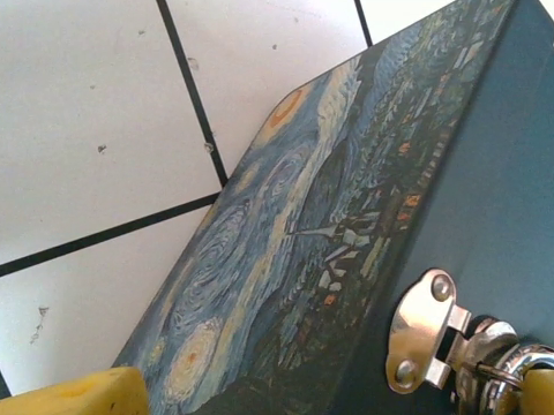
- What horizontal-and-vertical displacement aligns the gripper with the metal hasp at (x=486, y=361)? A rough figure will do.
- Right 0.03 m and up 0.01 m
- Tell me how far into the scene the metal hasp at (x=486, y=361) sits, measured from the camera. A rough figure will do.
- 0.08 m
